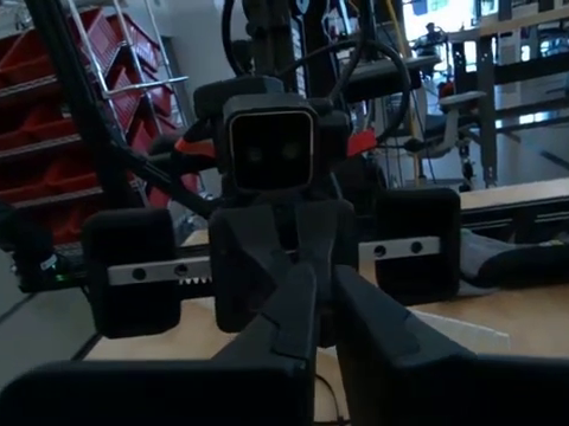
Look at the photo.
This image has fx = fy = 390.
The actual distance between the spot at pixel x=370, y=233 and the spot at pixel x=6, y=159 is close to 259.9 centimetres.
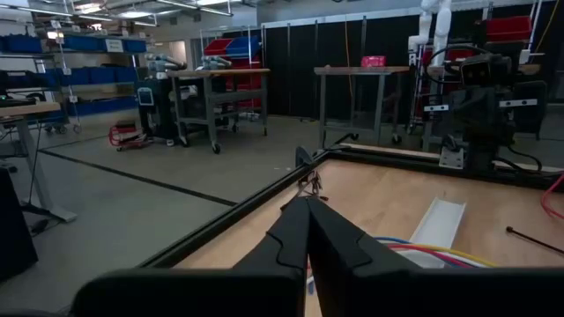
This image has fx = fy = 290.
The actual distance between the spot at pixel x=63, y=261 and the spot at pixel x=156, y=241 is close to 47.8 centimetres.
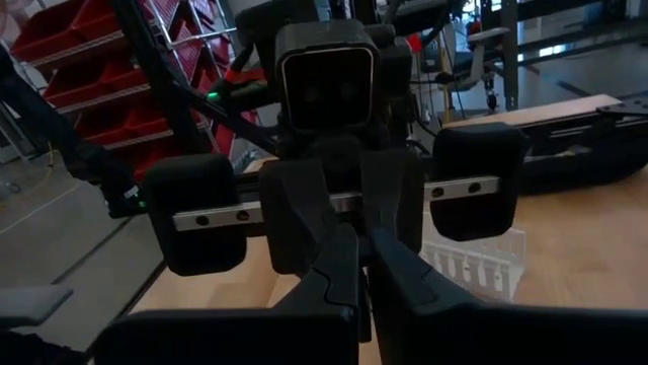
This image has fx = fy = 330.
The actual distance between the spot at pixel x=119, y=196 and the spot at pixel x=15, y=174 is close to 385.7 centimetres.
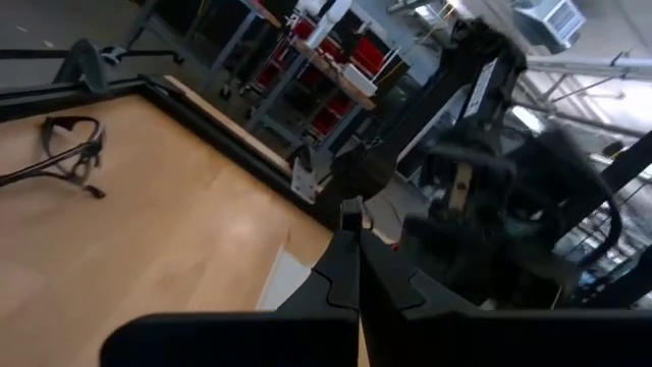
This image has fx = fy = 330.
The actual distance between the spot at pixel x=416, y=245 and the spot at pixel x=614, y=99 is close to 477.1 centimetres.
